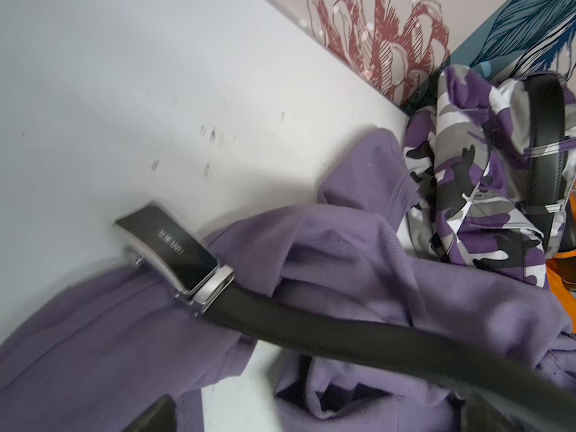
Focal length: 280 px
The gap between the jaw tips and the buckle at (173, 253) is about 131 mm.
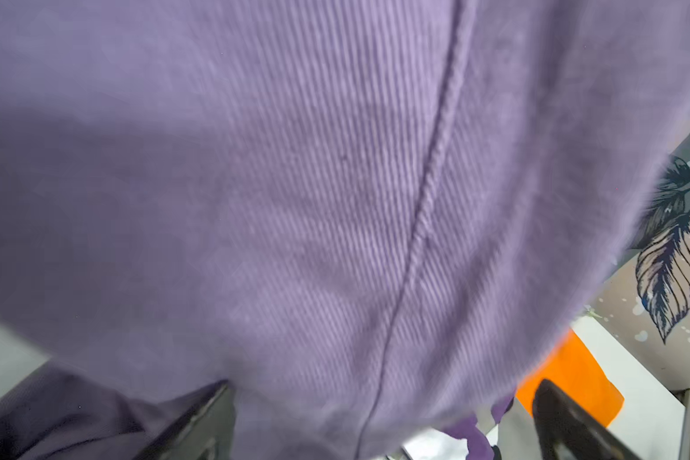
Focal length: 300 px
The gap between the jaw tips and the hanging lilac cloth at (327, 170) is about 72 mm.
